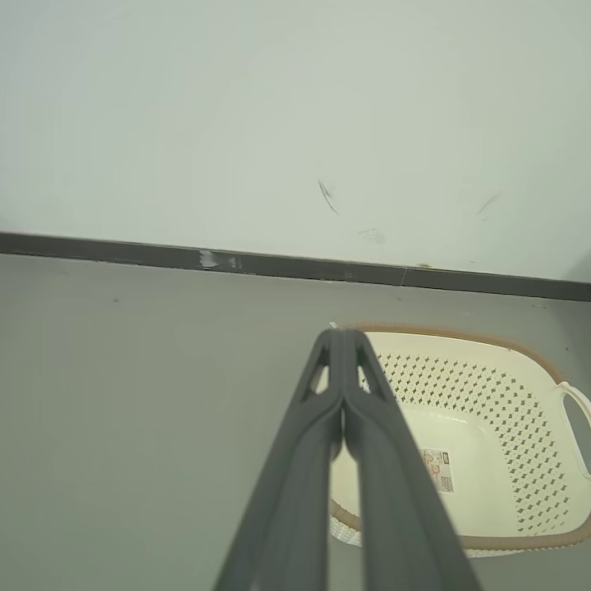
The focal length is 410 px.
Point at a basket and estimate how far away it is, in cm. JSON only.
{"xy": [481, 393], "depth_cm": 55.1}
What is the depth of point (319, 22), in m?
0.475
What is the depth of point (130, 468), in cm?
48.8
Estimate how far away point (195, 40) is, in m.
0.488
